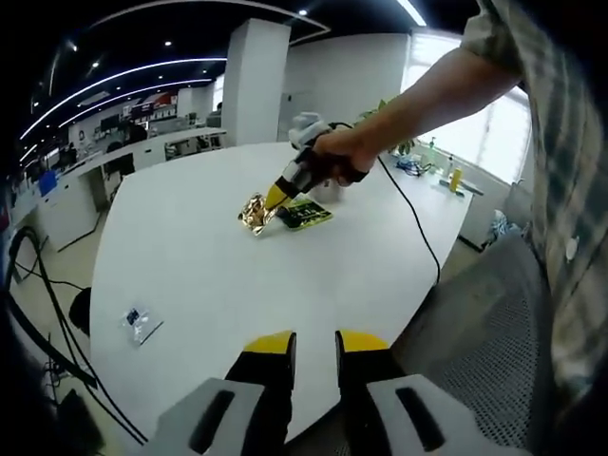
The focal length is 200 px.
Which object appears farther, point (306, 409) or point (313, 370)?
point (313, 370)

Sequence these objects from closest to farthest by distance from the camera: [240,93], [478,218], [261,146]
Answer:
[261,146] < [478,218] < [240,93]

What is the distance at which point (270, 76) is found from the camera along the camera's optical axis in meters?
2.007

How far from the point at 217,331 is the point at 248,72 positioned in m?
2.851

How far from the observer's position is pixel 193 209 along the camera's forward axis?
40.3cm

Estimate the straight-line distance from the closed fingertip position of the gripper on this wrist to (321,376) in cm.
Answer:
10.0

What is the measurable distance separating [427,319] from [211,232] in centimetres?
39.2

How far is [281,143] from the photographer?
3.794ft

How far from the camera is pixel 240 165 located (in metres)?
0.691

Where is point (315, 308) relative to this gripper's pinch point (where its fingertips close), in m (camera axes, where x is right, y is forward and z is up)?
(0.006, 0.118, -0.036)

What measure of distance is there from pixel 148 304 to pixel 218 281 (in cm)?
11.4

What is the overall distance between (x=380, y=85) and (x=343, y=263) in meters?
2.720

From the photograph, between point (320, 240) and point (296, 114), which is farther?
point (296, 114)

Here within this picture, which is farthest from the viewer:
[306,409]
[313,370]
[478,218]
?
[478,218]

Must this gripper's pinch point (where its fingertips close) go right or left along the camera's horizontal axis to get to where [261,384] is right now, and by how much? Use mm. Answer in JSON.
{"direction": "left", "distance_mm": 17}

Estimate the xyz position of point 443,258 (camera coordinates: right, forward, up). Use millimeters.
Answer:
(273, 357, -40)

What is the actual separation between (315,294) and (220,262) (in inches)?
5.96

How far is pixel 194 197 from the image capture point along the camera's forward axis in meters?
0.453

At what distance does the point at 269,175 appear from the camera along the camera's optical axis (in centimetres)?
61.8

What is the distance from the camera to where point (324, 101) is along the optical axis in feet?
8.332

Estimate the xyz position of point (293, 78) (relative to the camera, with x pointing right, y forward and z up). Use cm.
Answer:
(-35.7, 268.8, 285.8)

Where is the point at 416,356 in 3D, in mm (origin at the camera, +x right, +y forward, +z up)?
(128, 194, -145)

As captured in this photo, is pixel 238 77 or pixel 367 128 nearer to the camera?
pixel 367 128

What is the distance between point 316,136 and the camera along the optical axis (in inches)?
12.13

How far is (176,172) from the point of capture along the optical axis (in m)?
0.617

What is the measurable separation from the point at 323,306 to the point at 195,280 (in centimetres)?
18.3

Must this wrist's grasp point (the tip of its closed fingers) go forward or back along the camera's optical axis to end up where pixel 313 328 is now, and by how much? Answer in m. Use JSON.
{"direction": "forward", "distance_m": 0.094}
